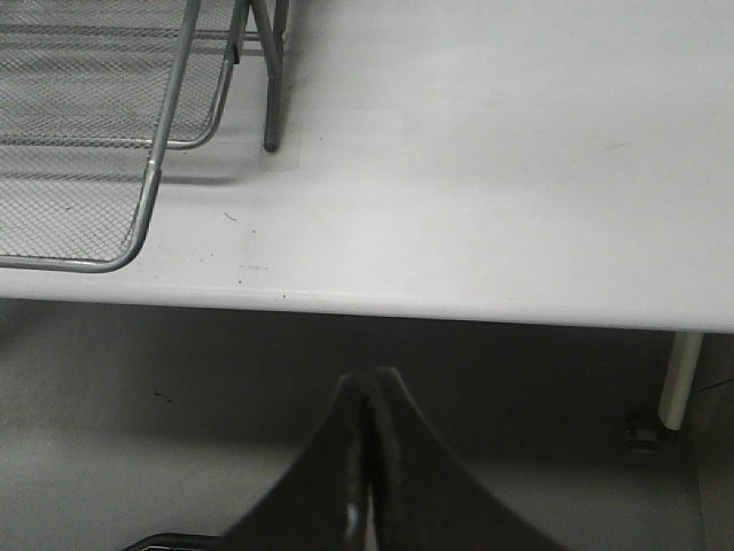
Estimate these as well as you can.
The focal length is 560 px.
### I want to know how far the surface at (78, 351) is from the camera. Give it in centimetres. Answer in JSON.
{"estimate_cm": 115.0}

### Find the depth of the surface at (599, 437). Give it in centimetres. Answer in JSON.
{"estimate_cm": 97.9}

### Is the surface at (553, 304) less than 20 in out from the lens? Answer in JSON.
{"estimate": true}

